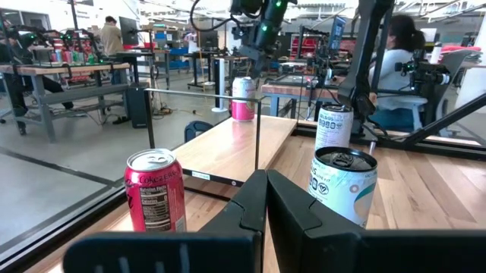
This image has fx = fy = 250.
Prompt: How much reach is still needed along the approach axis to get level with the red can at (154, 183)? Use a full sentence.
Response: The approach depth from the fingertips to the red can at (154, 183) is about 13 cm.

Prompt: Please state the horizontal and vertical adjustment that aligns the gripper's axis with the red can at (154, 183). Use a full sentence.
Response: The sideways and vertical offset from the gripper's axis to the red can at (154, 183) is 11 cm to the left and 8 cm down.

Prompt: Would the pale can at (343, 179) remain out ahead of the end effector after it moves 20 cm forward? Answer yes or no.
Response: no

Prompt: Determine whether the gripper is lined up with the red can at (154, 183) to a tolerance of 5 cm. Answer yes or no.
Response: no

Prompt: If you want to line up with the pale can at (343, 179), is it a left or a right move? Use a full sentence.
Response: The pale can at (343, 179) is positioned to the gripper's right.

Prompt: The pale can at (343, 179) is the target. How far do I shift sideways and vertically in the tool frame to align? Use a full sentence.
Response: Aligning the claw with the pale can at (343, 179) in the gripper frame takes 7 cm to the right and 5 cm down.

